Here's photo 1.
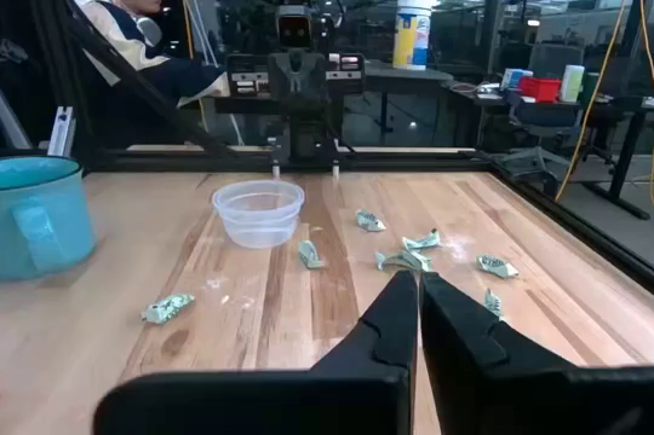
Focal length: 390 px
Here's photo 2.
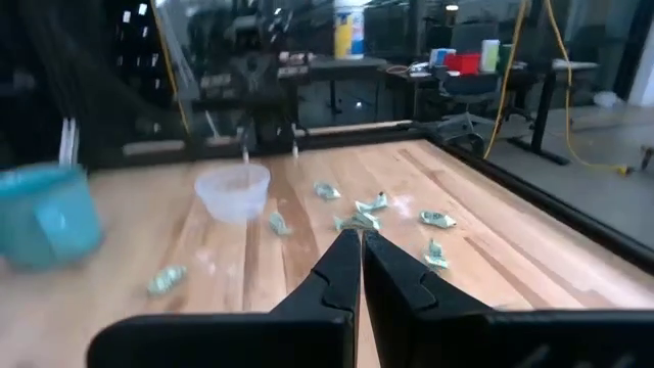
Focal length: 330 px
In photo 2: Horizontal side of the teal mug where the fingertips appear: right
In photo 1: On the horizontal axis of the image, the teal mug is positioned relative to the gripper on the left.
